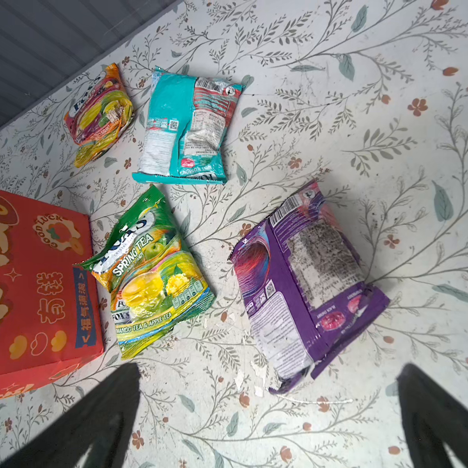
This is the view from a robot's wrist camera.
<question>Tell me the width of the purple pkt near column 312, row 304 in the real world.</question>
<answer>about 4.4 in</answer>
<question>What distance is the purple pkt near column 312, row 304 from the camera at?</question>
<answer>about 8.1 in</answer>
